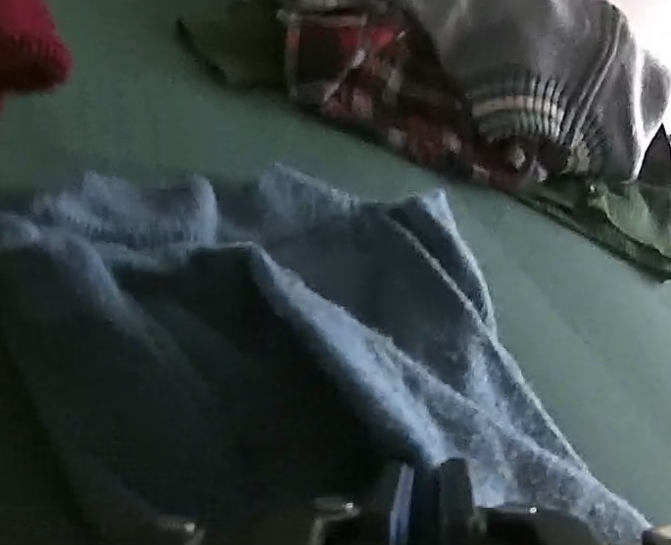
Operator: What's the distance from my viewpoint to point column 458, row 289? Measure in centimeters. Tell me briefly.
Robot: Depth: 28.3 cm.
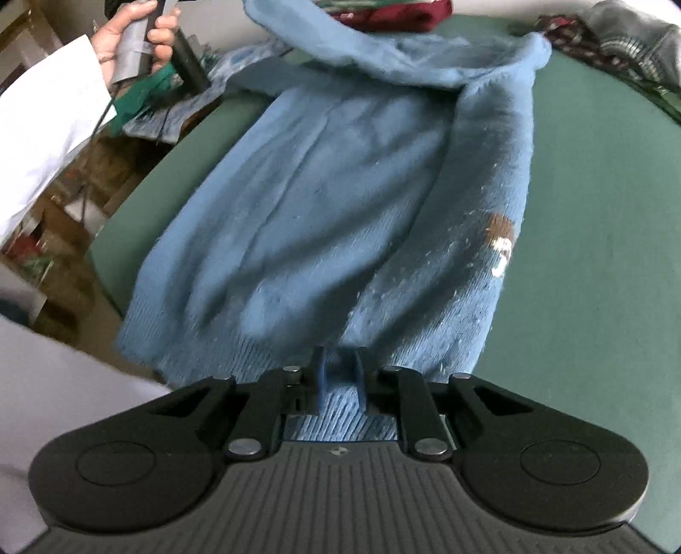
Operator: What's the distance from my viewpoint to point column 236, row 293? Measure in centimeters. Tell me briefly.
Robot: Depth: 19.5 cm.
